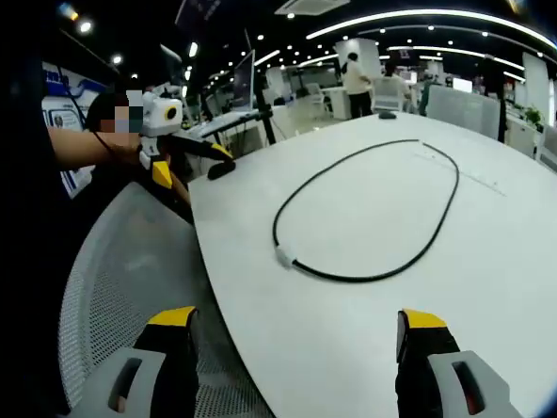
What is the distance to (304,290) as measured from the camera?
0.228m

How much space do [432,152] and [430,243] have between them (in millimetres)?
392

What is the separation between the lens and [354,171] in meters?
0.430

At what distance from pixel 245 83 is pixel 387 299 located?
878mm

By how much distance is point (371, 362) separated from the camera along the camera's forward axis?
0.441 feet

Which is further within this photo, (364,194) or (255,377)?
(364,194)

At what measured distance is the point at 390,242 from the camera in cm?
24.9

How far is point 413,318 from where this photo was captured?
6.8 cm

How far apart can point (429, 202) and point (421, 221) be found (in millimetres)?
62

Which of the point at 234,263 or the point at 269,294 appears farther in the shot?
the point at 234,263

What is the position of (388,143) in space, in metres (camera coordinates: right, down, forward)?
(0.340, -0.209, 0.534)

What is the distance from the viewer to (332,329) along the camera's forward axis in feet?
0.582

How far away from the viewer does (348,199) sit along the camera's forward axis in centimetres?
35.4

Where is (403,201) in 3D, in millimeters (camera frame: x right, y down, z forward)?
(224, -15, 309)

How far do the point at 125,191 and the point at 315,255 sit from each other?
1.165ft

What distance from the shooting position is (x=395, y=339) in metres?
0.145

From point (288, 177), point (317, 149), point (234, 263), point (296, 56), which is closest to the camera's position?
point (234, 263)

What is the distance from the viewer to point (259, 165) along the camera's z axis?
23.10 inches

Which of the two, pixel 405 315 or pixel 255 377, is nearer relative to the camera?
pixel 405 315

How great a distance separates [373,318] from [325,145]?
541mm

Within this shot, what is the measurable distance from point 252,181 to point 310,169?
5.93 inches

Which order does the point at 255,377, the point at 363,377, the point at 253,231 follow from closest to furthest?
the point at 363,377 → the point at 255,377 → the point at 253,231

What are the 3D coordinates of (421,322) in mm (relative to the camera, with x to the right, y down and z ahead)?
(65, 52, 63)
